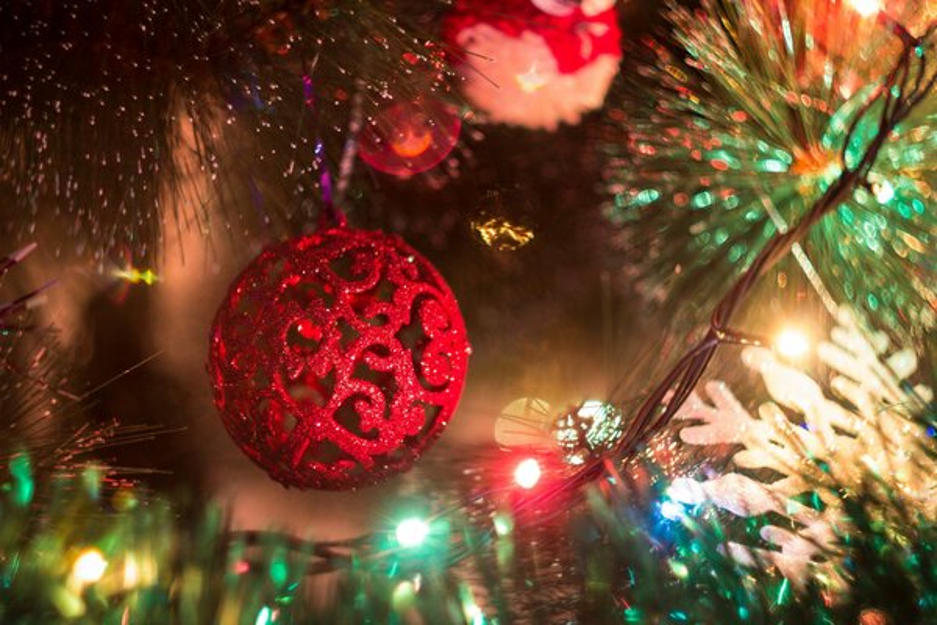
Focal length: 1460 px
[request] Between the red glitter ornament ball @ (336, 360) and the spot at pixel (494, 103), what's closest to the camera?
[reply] the red glitter ornament ball @ (336, 360)
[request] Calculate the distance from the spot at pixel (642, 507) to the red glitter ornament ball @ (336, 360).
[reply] ~84 mm
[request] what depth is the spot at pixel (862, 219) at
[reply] ~362 mm
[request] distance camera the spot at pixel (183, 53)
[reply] ~368 mm
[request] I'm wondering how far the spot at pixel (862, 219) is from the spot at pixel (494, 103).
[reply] ~118 mm
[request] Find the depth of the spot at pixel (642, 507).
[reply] ~361 mm
